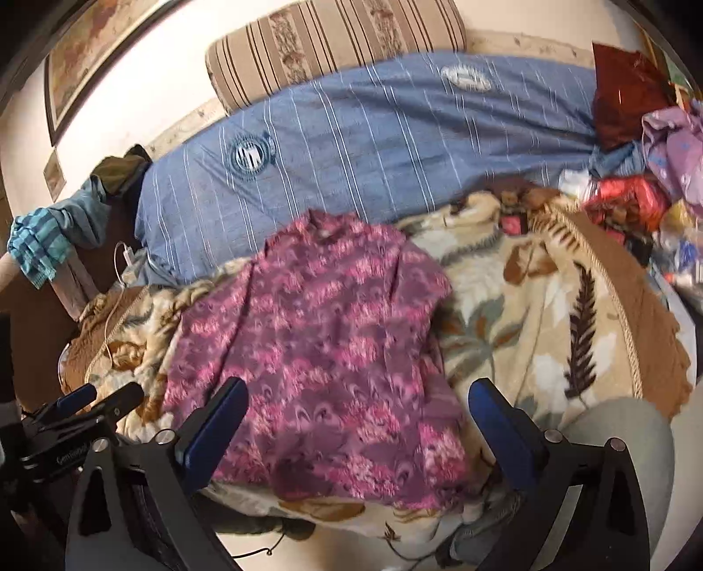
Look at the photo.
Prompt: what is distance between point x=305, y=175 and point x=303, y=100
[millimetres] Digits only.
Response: 191

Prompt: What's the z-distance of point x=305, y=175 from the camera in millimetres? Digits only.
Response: 581

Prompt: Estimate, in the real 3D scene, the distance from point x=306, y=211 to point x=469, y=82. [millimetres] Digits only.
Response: 513

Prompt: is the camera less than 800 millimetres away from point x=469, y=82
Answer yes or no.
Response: Yes.

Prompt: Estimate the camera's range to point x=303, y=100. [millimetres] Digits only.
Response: 500

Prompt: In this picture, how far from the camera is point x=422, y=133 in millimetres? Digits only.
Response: 497

